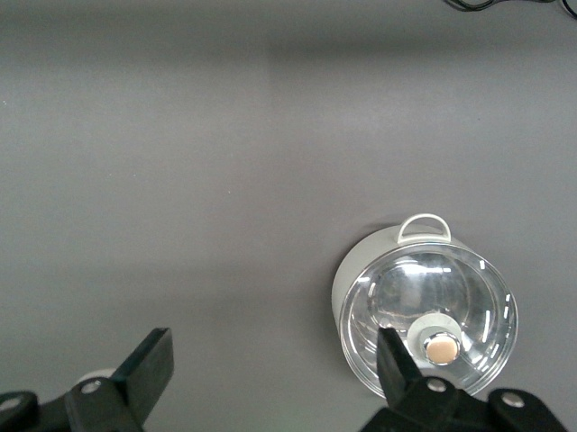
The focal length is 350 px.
Depth comparison between the spot at (389, 388) and the spot at (323, 359): which is farther? -> The spot at (323, 359)
camera to the spot at (198, 323) distance pls -> 0.631 m
Give the depth of the spot at (301, 331) relative to the camera. -> 0.625 m
how far away is the spot at (169, 160) from the camera in this shot -> 0.589 m
Report the depth value at the spot at (373, 89). -> 0.555 m
What's the camera's distance to the spot at (522, 136)? -> 0.555 m
